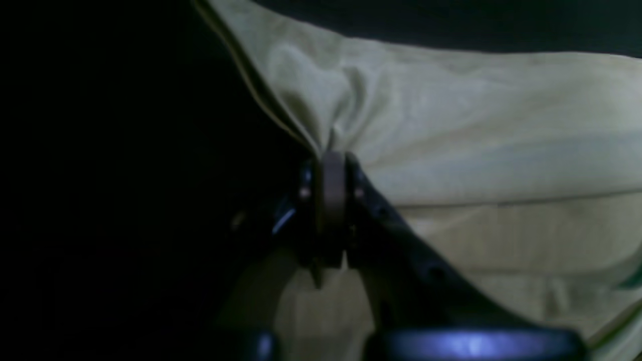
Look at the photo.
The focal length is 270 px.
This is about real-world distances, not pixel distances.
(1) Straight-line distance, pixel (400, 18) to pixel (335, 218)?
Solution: roughly 0.145 metres
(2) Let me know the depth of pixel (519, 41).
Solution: roughly 0.188 metres
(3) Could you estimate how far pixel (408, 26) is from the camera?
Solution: roughly 0.171 metres
